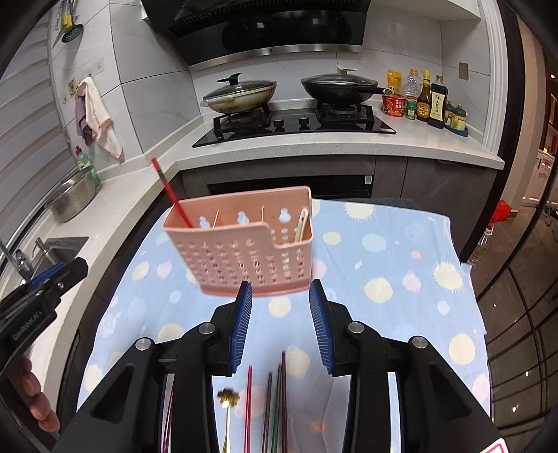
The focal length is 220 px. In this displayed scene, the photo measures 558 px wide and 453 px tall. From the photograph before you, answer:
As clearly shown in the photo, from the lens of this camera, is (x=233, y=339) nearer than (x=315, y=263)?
Yes

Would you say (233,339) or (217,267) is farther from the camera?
(217,267)

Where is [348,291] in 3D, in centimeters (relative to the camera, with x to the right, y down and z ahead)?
(10.3, 8.7, 31.0)

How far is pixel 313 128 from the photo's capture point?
2.295ft

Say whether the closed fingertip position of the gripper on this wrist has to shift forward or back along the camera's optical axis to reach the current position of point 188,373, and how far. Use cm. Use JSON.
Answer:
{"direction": "back", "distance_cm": 7.6}

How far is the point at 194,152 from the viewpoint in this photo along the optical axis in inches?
27.02

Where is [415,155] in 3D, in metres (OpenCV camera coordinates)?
(0.443, -0.257, 0.572)

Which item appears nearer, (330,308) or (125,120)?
(330,308)

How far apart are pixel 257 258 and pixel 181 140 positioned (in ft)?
2.884

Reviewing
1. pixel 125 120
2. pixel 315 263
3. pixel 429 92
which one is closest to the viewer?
pixel 315 263

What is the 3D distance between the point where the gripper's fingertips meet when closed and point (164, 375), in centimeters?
8.4

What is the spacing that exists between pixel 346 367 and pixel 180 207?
280 millimetres

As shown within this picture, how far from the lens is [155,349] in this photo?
0.207ft

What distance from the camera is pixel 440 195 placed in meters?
0.669

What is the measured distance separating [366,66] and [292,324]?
1210mm

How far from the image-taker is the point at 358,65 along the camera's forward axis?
0.811 metres

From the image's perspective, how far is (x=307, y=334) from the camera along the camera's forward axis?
0.886ft

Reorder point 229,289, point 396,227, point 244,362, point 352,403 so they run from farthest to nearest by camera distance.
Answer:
point 396,227
point 229,289
point 244,362
point 352,403

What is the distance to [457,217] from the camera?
2.392 ft

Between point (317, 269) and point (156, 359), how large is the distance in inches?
12.04

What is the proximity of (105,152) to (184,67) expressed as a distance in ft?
2.015

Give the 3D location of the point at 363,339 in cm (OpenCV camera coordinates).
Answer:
(3.1, 3.9, 6.9)

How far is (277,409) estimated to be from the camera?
7.71 inches

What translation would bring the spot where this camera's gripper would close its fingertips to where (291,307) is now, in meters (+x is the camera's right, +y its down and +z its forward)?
(0.015, 0.070, 0.174)

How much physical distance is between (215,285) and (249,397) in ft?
0.573

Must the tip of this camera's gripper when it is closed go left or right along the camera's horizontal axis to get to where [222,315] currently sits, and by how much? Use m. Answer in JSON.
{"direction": "left", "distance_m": 0.027}

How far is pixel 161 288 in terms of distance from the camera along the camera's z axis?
345mm
